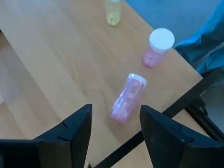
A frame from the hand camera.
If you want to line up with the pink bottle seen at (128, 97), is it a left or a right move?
Hmm, right.

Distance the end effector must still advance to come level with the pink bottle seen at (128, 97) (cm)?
Close to 9.1 cm.

